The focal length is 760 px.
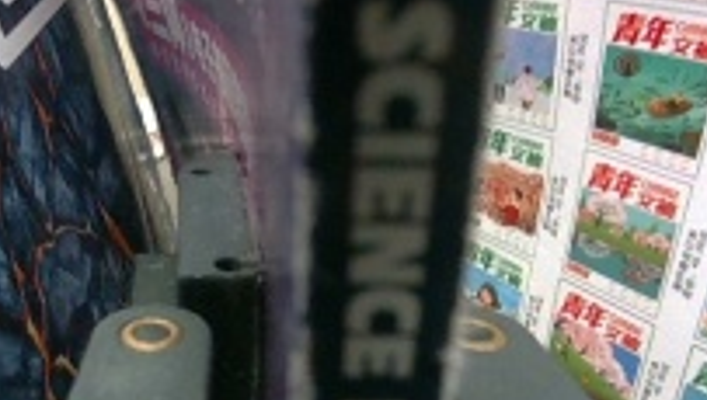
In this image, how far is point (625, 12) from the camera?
172 mm

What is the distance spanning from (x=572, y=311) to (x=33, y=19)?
0.15 metres

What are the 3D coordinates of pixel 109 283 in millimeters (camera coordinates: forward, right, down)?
(165, -55, 19)

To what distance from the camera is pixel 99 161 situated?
174mm

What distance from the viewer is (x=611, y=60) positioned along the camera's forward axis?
179mm

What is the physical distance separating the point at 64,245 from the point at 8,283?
0.03 metres

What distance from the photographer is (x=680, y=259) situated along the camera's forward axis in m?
0.18

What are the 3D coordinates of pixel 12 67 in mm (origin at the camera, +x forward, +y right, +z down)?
(132, -64, -25)

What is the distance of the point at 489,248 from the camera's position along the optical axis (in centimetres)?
22.4

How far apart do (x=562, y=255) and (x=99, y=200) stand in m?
0.12

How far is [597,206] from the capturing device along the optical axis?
0.20 meters

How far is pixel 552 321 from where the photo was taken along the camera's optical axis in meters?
0.22

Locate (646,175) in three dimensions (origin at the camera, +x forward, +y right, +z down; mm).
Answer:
(184, 63, -6)

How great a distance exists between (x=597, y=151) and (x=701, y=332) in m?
0.04

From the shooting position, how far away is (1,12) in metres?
0.13

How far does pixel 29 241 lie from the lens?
0.410 feet

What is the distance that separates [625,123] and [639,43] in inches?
0.74
